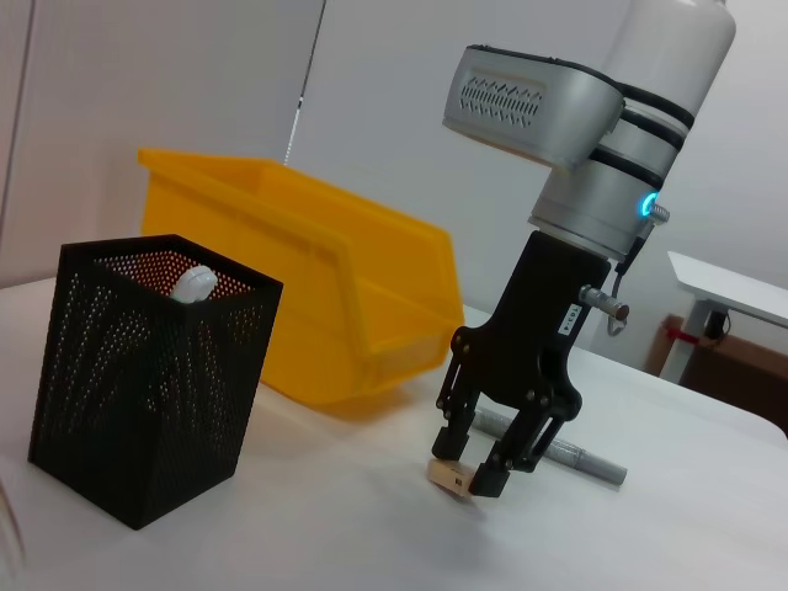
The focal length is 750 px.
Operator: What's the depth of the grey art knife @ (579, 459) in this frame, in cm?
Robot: 52.3 cm
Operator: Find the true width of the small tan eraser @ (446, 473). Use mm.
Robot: 17 mm
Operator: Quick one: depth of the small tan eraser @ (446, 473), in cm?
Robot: 44.4 cm
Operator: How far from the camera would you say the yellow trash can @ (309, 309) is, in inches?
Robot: 18.7 in
